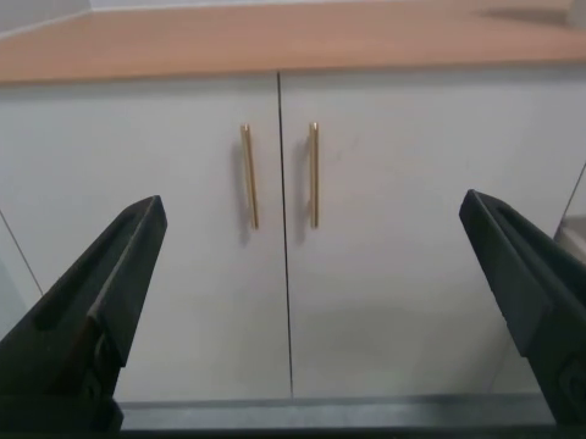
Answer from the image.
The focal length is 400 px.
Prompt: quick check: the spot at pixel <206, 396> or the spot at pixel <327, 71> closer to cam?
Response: the spot at pixel <327, 71>

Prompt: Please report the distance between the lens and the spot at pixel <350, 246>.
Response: 584 mm

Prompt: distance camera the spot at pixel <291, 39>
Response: 504 mm

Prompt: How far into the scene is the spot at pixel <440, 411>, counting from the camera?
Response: 894 mm

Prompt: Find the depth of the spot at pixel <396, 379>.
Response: 779 mm

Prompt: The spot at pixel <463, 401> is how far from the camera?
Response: 890 mm

